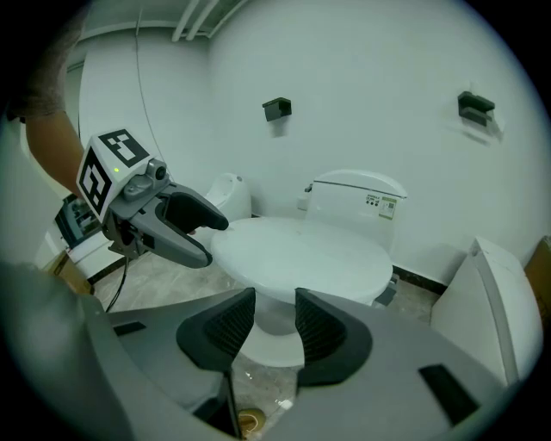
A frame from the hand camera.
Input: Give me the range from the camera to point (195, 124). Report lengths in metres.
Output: 1.187 metres
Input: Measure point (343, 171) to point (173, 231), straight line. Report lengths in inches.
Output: 21.5 inches
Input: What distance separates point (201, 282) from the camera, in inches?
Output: 32.2 inches
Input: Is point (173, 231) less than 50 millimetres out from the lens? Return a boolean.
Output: false
